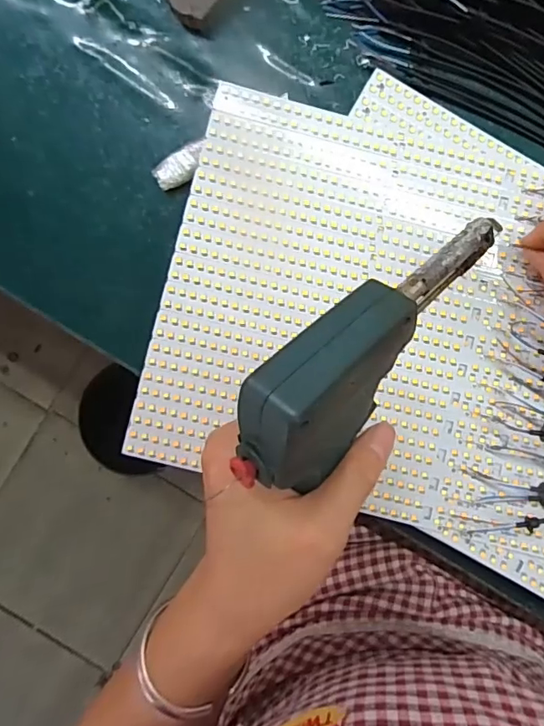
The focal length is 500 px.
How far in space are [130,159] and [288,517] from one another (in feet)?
0.88

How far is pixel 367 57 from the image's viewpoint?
1.052 ft

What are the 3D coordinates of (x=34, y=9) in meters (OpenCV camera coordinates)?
(-0.163, -0.250, 0.351)

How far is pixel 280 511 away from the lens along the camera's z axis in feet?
0.71

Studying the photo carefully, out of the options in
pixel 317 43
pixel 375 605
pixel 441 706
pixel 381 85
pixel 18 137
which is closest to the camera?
pixel 441 706

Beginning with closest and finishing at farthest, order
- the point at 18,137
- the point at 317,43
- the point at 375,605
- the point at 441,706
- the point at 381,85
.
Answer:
the point at 441,706, the point at 381,85, the point at 317,43, the point at 18,137, the point at 375,605

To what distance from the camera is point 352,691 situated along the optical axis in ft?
0.87

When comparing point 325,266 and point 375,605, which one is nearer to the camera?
point 325,266

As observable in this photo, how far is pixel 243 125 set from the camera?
0.30 m

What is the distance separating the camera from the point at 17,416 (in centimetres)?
121.8

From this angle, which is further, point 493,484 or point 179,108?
point 179,108

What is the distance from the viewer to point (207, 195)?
0.30m

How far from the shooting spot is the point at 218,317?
1.017 ft

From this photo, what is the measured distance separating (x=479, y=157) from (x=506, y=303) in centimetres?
9.4

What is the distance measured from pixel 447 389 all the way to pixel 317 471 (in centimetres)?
12.0

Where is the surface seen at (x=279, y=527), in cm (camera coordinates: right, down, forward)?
(0.5, 6.6, 21.7)

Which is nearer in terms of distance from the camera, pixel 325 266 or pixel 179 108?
pixel 325 266

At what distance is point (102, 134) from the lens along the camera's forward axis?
0.35 metres

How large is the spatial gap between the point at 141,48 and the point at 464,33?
0.23 meters

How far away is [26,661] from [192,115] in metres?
1.37

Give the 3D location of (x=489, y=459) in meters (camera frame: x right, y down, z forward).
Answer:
(0.136, 0.058, 0.297)

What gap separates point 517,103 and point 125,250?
295 mm

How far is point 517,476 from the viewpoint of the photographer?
0.967ft
